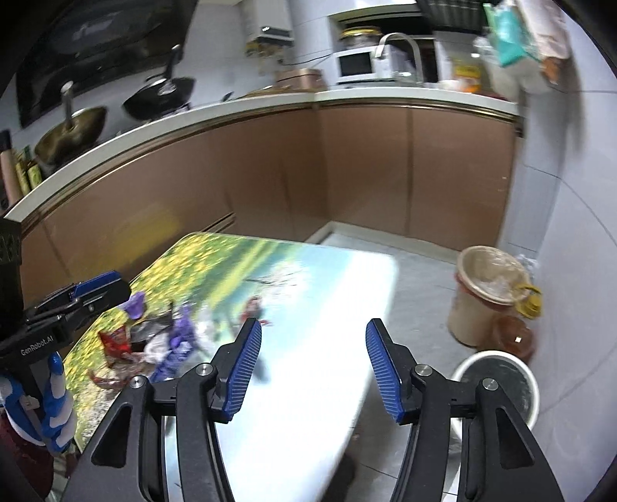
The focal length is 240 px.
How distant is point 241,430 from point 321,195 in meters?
1.142

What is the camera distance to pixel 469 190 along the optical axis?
79.6 centimetres

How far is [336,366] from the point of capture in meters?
0.272

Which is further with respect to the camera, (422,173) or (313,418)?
(422,173)

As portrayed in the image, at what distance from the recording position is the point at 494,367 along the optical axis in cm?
40.5

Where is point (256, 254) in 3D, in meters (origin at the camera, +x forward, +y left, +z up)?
(0.493, 0.120, 0.019)

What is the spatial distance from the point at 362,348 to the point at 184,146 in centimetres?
68.3

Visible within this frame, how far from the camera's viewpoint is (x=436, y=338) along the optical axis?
0.751 metres

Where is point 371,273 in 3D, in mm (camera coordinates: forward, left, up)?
(394, -97, -18)

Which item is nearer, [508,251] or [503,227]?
[508,251]

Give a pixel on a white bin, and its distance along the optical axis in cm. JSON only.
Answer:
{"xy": [501, 376], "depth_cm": 39.6}

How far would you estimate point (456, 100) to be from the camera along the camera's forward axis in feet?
2.000

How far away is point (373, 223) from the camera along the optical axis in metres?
1.195

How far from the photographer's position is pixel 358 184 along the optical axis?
111.1cm

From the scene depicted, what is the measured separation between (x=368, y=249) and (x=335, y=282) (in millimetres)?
876

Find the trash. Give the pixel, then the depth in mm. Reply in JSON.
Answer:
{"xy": [154, 339], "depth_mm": 271}

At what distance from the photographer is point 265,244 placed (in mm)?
516

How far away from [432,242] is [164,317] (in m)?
1.105

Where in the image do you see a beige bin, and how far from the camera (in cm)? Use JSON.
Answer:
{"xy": [483, 293], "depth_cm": 53.4}

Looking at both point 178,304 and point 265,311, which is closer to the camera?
point 265,311

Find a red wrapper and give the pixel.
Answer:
(114, 341)
